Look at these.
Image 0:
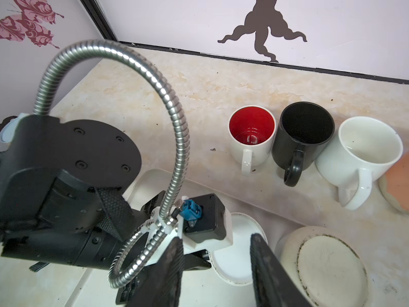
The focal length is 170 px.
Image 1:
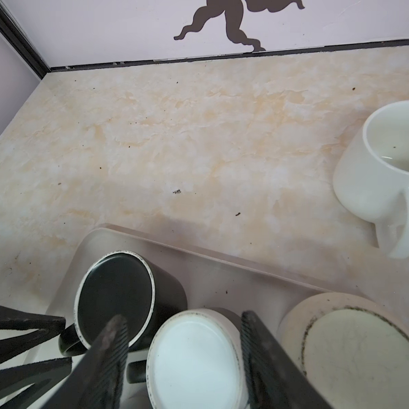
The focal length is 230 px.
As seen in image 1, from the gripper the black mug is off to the left.
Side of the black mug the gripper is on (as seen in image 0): left
